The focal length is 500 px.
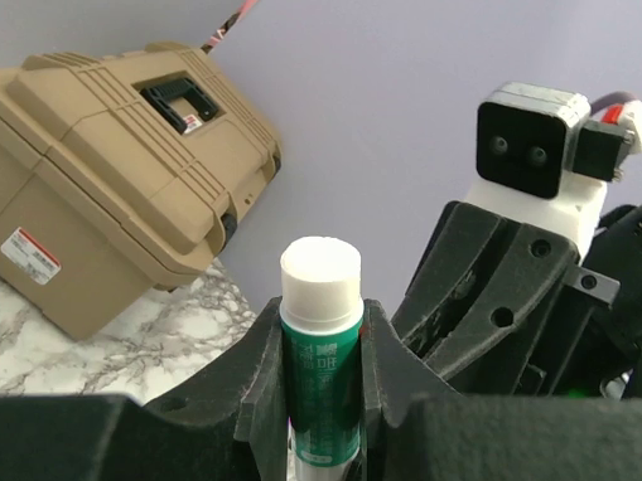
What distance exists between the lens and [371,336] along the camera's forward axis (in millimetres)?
109

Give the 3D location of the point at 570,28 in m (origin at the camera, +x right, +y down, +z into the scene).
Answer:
(0.346, -0.294, 0.663)

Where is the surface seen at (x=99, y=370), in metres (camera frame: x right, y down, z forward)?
(-0.248, 0.147, 0.565)

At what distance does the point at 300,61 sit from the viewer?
83.1cm

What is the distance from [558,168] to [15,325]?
0.538 meters

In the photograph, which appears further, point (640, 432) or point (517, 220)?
point (517, 220)

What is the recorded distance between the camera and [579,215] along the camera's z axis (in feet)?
0.669

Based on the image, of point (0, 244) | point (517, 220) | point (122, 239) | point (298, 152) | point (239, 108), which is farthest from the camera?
point (298, 152)

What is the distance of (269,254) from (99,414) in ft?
2.856

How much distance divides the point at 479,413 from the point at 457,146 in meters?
0.759

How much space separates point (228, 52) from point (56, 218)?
510mm

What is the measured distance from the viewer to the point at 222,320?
0.789 meters

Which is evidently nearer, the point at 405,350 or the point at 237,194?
the point at 405,350

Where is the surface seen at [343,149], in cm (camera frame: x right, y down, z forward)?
(3.8, -15.1, 82.3)

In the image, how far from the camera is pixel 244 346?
0.104 metres

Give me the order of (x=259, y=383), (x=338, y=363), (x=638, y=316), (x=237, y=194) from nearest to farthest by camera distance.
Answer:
(x=259, y=383)
(x=338, y=363)
(x=638, y=316)
(x=237, y=194)

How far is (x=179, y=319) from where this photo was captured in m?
0.718

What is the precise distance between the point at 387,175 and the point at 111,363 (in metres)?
0.480

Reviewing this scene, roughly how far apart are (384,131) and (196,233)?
0.413 m

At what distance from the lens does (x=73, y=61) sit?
1.654 ft

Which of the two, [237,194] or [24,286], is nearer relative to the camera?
[24,286]

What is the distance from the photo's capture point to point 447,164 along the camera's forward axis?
75.7 centimetres

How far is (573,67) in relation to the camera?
669mm
